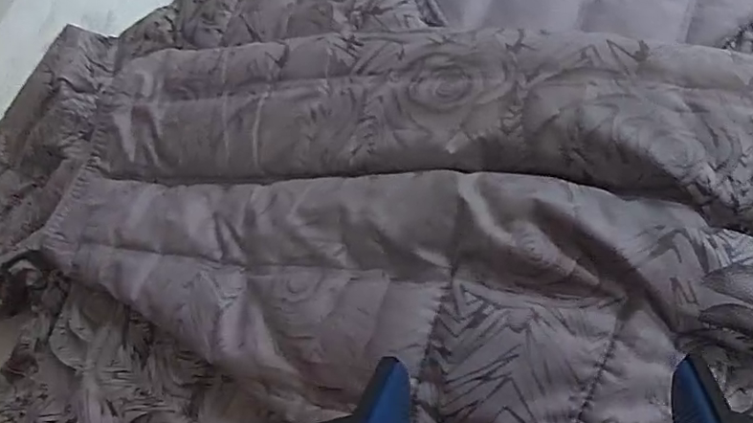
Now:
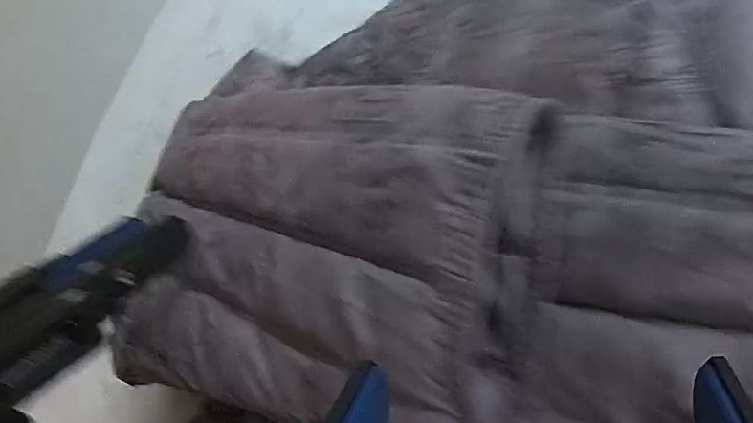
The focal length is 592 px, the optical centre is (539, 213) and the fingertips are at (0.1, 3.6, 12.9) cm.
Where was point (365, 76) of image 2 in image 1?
[170, 39]
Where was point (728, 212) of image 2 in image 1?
[419, 81]
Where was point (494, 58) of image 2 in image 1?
[268, 9]
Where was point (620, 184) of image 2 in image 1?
[338, 75]
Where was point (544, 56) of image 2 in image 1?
[304, 3]
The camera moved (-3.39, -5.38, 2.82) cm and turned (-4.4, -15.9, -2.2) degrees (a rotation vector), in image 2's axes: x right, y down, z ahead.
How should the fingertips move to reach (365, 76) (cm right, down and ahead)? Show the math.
Match in image 1: (170, 39)
Lens distortion: too large to triangulate
Depth ≈ 25.4 cm
Right of the camera ≈ -7.9 cm
Down from the camera ≈ -6.2 cm
Offset = (right, down, depth) − fingertips = (-7.9, -6.2, 25.4) − (0.1, 3.6, 12.9) = (-8.0, -9.8, 12.5) cm
Between the fingers? no
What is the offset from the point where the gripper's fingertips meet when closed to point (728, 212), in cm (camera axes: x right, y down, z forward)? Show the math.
Match in image 1: (419, 81)
Lens distortion: small
Corrected for the turn = (419, 81) rotated by (4.4, 15.9, 2.2) degrees = (590, 33)
Parallax in y = 33 − 212 = -179 px
Pixels from centre = 33 − 213 = -180 px
Depth = (focal length × move down − pixels from centre × move ahead) ÷ parallax = (592 × (-5.38) − (-180) × 2.82) ÷ (-179) = (-3184.96 − (-507.6)) ÷ (-179) = -2677.36 ÷ (-179) = 15.0 cm
Right of the camera = (x − centre x) × depth ÷ focal length = (728 − 539) × 15.0 ÷ 592 = 4.8 cm
Down from the camera = (y − centre y) × depth ÷ focal length = (212 − 213) × 15.0 ÷ 592 = 0.0 cm
Offset = (right, down, depth) − fingertips = (4.8, 0.0, 15.0) − (0.1, 3.6, 12.9) = (4.7, -3.6, 2.1) cm
Between the fingers? no
